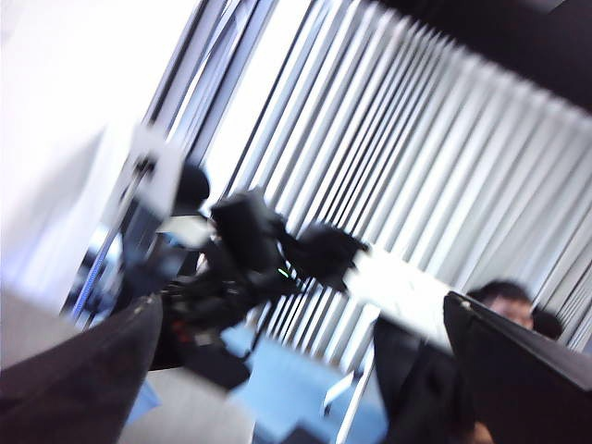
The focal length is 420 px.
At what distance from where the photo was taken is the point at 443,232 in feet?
9.182

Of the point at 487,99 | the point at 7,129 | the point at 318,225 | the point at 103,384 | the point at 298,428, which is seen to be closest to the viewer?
the point at 103,384

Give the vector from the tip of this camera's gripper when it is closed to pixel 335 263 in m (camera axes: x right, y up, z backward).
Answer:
(0.035, -0.016, -0.314)

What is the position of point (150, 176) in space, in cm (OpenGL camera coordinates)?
(-45.1, 13.8, -124.6)

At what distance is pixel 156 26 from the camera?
1.290 metres

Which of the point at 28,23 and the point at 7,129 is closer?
the point at 28,23

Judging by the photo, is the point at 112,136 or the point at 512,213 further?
the point at 512,213

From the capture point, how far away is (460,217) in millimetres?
2785

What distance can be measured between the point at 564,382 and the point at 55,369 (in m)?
0.101

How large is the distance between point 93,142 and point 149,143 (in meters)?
0.193

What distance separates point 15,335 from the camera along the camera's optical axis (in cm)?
80.8

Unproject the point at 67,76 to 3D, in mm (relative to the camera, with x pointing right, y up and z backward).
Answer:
(-579, 360, -1037)

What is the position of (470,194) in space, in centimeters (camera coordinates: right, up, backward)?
(110.1, 18.4, -277.0)

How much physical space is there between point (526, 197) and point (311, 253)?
2734 mm

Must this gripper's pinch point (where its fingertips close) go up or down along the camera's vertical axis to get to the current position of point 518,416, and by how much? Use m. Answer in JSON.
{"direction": "down", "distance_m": 0.017}

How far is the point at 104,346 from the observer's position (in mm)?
99

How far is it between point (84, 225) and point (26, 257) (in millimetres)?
251

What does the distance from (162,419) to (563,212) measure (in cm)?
281.5

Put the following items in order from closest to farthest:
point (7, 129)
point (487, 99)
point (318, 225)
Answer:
1. point (318, 225)
2. point (7, 129)
3. point (487, 99)

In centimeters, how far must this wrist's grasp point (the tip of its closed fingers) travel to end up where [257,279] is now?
30.0

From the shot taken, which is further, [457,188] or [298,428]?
[457,188]

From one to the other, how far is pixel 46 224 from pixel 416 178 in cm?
217.6

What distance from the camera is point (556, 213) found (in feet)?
9.050

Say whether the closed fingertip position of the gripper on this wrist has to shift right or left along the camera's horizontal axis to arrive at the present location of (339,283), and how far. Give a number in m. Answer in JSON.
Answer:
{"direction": "right", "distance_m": 0.040}

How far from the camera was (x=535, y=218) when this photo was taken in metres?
2.767

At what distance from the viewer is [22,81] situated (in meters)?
0.918

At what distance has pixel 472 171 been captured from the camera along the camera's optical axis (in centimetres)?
276.0
